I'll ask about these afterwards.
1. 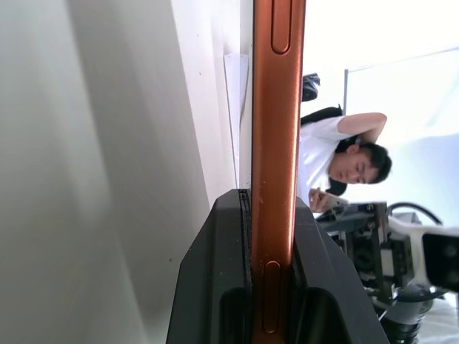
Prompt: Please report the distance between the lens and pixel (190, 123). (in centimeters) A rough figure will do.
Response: 17

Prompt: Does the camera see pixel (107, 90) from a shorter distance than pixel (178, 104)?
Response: Yes

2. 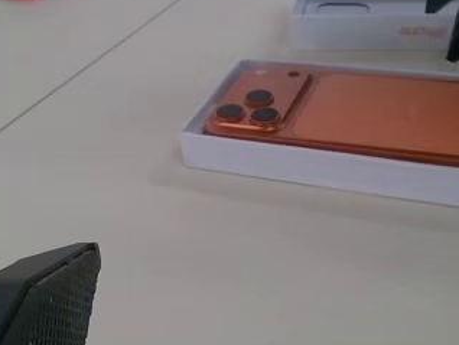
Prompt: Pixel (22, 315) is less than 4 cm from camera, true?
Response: No

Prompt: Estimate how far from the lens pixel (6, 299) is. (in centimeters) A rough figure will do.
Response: 7

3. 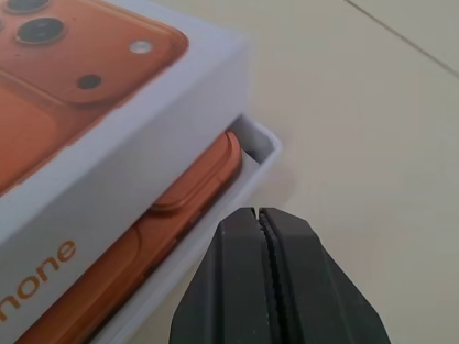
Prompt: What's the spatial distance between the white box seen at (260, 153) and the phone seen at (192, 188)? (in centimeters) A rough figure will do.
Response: 4

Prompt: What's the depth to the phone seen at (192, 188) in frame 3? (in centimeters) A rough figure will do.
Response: 14

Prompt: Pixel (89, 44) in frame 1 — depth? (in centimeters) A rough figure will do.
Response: 10

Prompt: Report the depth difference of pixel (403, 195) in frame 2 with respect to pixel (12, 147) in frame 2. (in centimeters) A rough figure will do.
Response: -7

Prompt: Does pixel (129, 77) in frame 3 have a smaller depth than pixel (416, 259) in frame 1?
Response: Yes

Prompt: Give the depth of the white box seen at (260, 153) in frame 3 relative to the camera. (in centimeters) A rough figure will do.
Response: 16

